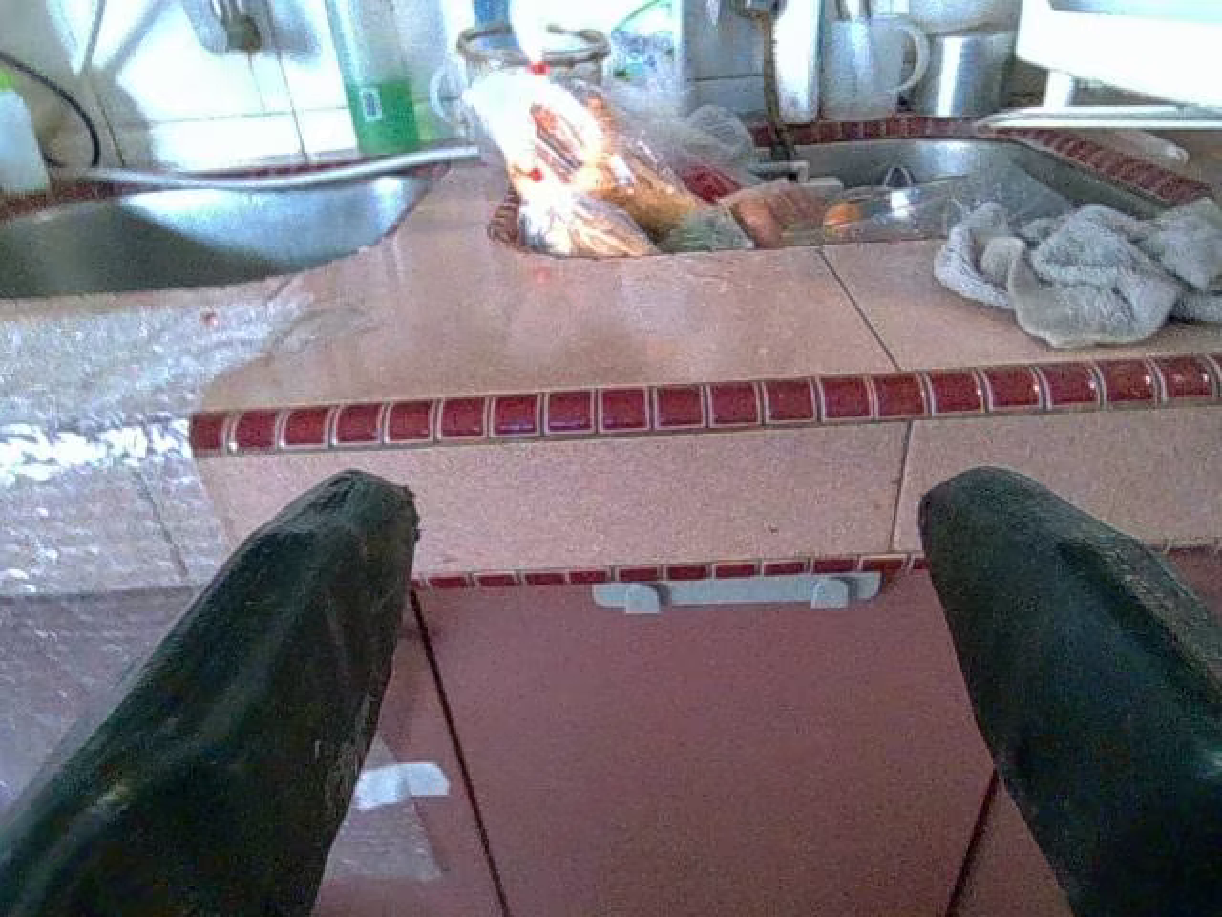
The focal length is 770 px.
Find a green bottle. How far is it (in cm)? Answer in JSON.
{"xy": [373, 75], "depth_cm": 68.9}
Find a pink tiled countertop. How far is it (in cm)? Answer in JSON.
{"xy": [632, 316], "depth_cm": 33.3}
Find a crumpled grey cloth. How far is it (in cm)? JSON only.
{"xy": [1081, 256], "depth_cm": 29.8}
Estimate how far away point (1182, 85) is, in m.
0.445
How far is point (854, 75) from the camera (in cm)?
68.3
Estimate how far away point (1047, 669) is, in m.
0.072
